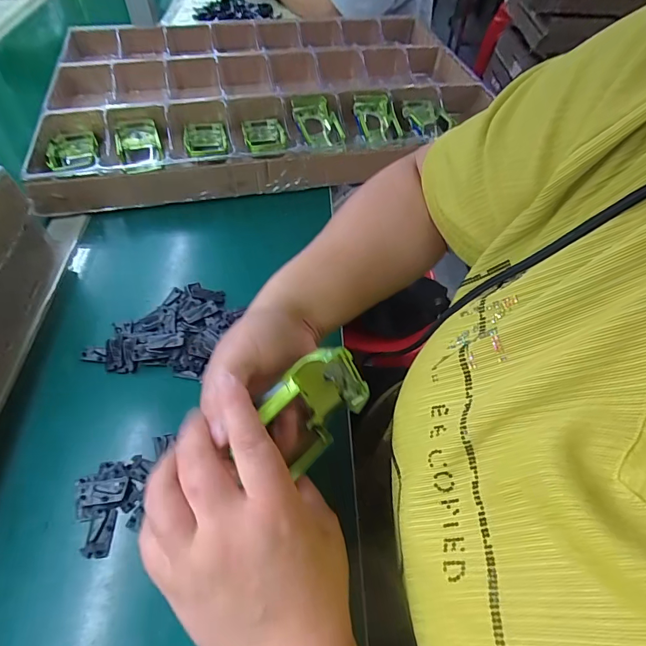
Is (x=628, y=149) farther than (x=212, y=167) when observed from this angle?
No

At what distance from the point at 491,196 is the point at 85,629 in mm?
386

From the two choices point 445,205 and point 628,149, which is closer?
point 628,149

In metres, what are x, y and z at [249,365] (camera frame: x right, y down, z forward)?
(-0.045, 0.026, 0.253)

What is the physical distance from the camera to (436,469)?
0.223 m

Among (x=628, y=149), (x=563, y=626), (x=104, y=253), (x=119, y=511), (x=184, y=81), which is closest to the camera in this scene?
(x=563, y=626)

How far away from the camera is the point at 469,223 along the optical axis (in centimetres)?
30.2

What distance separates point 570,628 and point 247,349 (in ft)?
0.651

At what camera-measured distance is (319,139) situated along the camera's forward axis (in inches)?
23.80

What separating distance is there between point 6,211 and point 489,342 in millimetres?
447

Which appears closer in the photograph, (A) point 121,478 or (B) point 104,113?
(A) point 121,478

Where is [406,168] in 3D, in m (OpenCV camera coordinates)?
(0.075, -0.140, 0.378)

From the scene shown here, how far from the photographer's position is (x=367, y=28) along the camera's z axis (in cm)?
82.3

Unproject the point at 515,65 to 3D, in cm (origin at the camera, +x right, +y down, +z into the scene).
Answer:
(70.7, -94.6, 154.2)

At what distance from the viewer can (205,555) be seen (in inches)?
7.71

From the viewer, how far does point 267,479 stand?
0.674ft

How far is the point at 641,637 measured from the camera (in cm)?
14.1

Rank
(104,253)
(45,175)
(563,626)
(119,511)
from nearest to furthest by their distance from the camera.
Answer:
(563,626), (119,511), (45,175), (104,253)

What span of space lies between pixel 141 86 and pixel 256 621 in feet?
2.491

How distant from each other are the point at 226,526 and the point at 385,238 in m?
0.257

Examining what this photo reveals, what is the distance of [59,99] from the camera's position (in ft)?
2.142

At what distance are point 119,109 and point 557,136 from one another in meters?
0.554

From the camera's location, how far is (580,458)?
0.177 meters
